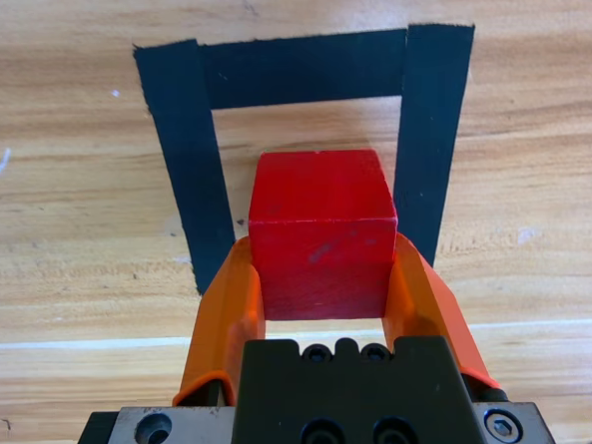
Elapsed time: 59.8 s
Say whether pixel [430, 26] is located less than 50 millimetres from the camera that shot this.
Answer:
No
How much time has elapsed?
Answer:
59.8 s
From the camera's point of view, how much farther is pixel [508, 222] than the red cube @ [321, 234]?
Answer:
49 millimetres
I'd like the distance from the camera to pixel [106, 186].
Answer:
145 millimetres
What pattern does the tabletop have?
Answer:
Streaky wood grain
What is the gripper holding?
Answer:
It is holding a red block between its orange fingers.
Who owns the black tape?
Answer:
The photo can't show who owns the tape.
